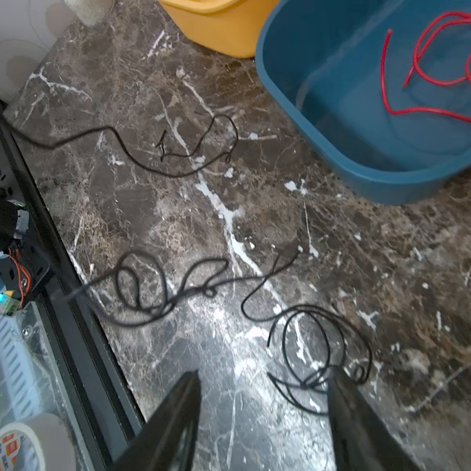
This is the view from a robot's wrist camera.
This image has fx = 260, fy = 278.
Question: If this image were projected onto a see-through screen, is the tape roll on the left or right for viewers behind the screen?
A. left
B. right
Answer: B. right

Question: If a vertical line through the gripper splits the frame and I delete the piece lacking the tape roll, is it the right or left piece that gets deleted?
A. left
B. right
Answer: B. right

